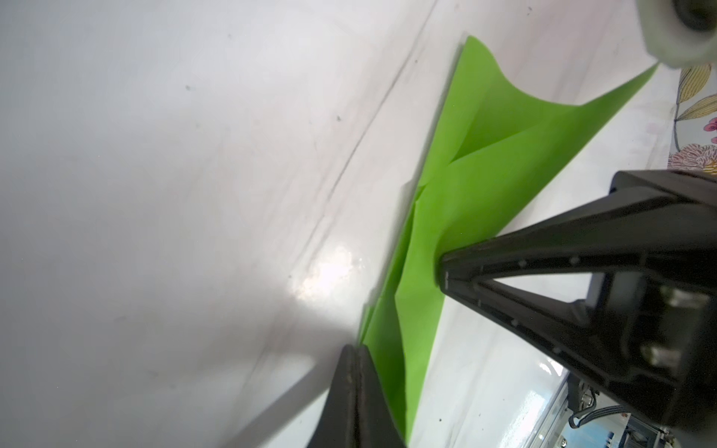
how far apart point 329,324 and point 436,116
(in centimeters) Leave out the unit.
8.6

What's the z-distance of point 329,324 from the camera (centimeters)? Leave out the unit.
9.1

Find the depth of point 227,190. (in centimeters) Leave out the unit.
6.5

Estimate how far from the lens point 208,191 is. (in centimeters) Leave out the unit.
6.3

Work out how far point 456,37 is from the camera's viewpoint. (in centimeters) Leave out the unit.
9.9

Of point 368,185 and point 529,383, which has the smaller depth?
point 368,185

